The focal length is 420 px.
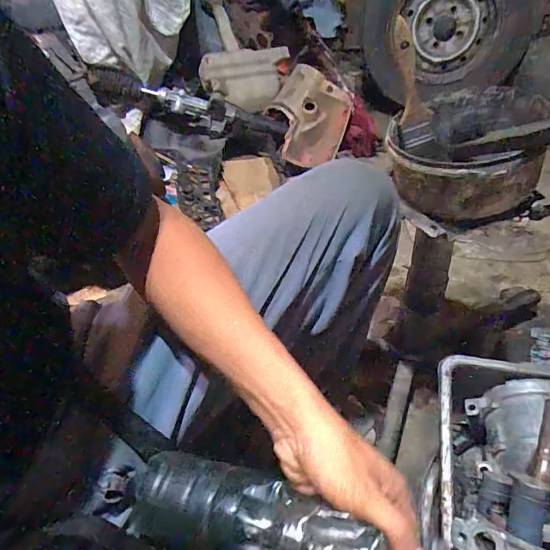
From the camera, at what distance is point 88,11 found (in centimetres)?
104.6

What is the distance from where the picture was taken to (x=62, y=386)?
1.335ft

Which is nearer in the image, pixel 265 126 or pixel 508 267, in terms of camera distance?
pixel 508 267

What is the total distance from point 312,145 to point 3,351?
1110 millimetres

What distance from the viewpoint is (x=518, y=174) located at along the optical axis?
0.47 m

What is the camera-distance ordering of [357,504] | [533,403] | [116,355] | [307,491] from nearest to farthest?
[357,504] < [307,491] < [116,355] < [533,403]

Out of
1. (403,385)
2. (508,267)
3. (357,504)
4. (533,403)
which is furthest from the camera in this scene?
(508,267)

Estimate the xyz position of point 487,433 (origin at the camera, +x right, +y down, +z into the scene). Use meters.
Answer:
(0.251, 0.188, 0.498)

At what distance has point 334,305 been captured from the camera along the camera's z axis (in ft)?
1.61

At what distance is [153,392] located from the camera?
425 mm

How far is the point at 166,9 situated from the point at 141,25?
0.278 feet

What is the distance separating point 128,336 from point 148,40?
104.3 centimetres

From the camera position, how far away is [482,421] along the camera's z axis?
1.681 ft

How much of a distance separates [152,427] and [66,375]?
3.87 inches

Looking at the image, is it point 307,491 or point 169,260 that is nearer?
point 307,491

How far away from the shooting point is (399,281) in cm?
101.5

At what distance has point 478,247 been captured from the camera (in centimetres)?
105.0

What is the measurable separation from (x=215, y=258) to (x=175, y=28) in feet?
3.56

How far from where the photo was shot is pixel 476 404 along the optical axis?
53.6 centimetres

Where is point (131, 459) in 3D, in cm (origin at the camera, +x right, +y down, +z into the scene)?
(-13.4, 17.3, 39.3)

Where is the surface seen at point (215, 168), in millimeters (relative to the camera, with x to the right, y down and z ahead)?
(-171, -308, 1214)

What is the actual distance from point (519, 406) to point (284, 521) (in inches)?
13.22

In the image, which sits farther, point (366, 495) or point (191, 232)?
point (191, 232)
